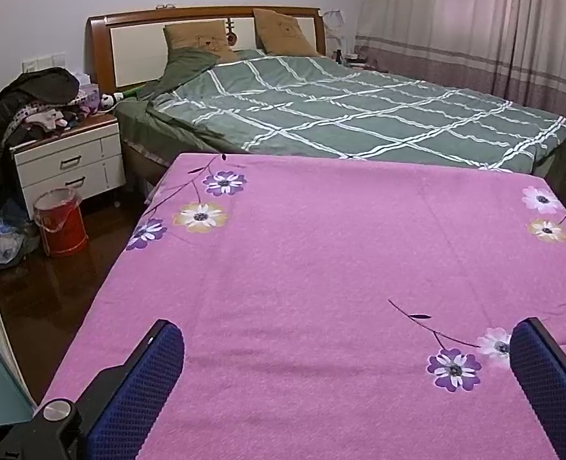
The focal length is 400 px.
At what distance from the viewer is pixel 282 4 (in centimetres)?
271.3

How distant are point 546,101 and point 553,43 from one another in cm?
46.3

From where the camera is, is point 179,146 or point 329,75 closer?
point 179,146

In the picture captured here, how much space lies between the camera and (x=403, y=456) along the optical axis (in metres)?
0.236

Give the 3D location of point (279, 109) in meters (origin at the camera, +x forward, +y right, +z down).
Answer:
(1.691, -0.023, -0.516)

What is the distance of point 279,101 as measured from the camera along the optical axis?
5.987 ft

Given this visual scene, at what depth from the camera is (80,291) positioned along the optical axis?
1.495 m

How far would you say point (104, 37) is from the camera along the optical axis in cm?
190.7

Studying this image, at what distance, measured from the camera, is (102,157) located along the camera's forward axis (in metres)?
1.861

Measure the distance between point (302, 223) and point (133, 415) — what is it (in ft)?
1.398

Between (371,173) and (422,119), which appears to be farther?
(422,119)

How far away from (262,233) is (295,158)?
20.0 centimetres

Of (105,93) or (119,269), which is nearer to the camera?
(119,269)

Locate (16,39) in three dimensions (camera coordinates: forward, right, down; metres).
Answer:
(1.611, -1.450, -0.958)

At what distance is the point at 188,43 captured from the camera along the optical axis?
2.156 metres

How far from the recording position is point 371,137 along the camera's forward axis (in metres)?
1.375

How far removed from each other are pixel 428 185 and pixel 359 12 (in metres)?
3.325

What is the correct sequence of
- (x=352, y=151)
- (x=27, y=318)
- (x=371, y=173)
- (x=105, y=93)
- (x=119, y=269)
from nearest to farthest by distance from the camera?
(x=119, y=269) → (x=371, y=173) → (x=352, y=151) → (x=27, y=318) → (x=105, y=93)

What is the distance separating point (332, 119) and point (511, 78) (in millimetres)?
1985

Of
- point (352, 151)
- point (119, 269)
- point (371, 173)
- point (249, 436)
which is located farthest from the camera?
point (352, 151)

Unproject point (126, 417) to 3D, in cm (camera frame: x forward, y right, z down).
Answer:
(8.1, -3.7, 4.3)

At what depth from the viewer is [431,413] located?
264 millimetres

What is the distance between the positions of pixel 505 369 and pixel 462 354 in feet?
0.136
